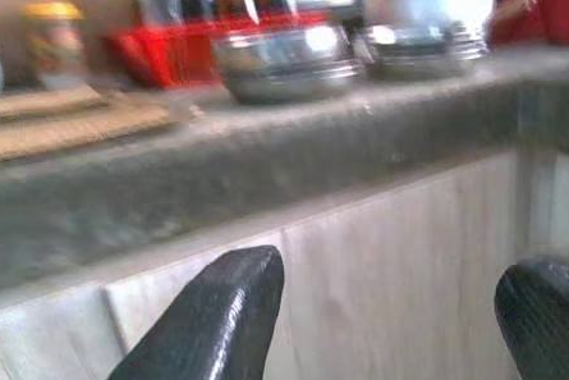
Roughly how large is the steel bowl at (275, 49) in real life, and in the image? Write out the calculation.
Real size ~ 13.3 cm
Endpoints: (214, 56), (346, 43)
Size in pixels = sqrt((346 - 214)**2 + (56 - 43)**2) = 133 px
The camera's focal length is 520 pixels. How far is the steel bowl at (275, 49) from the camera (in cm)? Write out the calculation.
Depth = focal length * real size / size in pixels = 520 * 13.3 / 133 = 52.0 cm
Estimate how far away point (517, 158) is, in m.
0.592
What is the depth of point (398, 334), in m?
0.576
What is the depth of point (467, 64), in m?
0.578
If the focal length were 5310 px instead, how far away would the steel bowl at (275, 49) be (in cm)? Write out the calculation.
Depth = focal length * real size / size in pixels = 5310 * 13.3 / 133 = 531.0 cm
